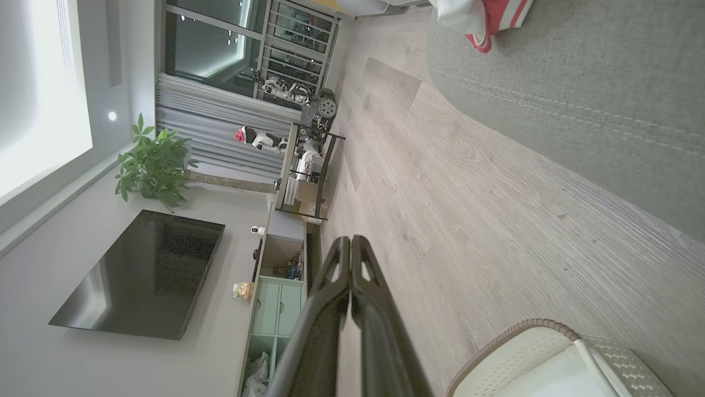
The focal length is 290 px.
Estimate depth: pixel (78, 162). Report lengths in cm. 292.3 centimeters.
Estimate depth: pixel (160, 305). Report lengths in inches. 73.6 inches.
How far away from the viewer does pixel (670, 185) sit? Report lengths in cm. 19.4 centimeters.
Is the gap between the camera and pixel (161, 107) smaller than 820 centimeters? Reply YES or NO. YES.
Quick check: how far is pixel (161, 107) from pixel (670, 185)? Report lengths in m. 4.453 meters.
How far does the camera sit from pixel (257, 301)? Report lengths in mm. 1812 millimeters.
